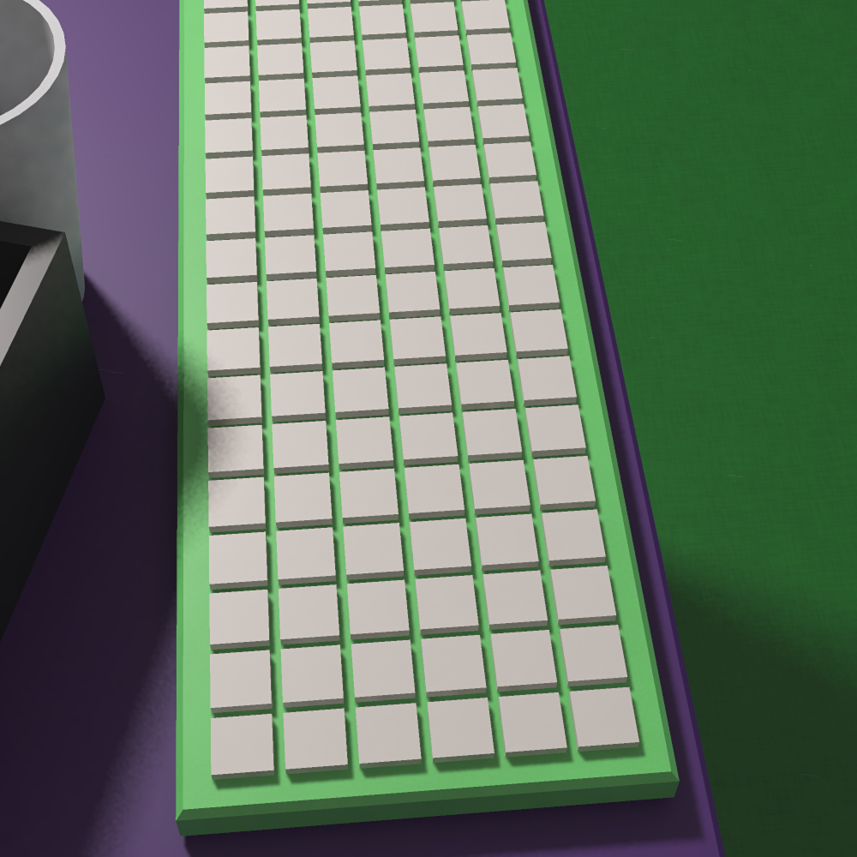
<question>Identify the one closer to the camera: the spot at (x=628, y=343) or the keyboard seen at (x=392, y=434).</question>
<answer>Comparing how far the spot at (x=628, y=343) and the keyboard seen at (x=392, y=434) are from the camera, the nearer is the keyboard seen at (x=392, y=434).</answer>
<question>Identify the one closer to the camera: the spot at (x=375, y=72) or the spot at (x=218, y=591).</question>
<answer>Comparing how far the spot at (x=375, y=72) and the spot at (x=218, y=591) are from the camera, the nearer is the spot at (x=218, y=591).</answer>
<question>Identify the one closer to the camera: the spot at (x=354, y=779) or the spot at (x=526, y=3).</question>
<answer>Comparing how far the spot at (x=354, y=779) and the spot at (x=526, y=3) are from the camera, the nearer is the spot at (x=354, y=779).</answer>
<question>Report the depth value at the spot at (x=4, y=224).</question>
<answer>The depth of the spot at (x=4, y=224) is 0.449 m.</answer>
<question>the depth at the spot at (x=497, y=801)?</question>
<answer>Seen from the camera, the spot at (x=497, y=801) lies at a depth of 0.420 m.</answer>
<question>Give an estimate of the distance between the spot at (x=354, y=779) and the spot at (x=628, y=343).</question>
<answer>Between the spot at (x=354, y=779) and the spot at (x=628, y=343), the distance is 1.209 m.</answer>
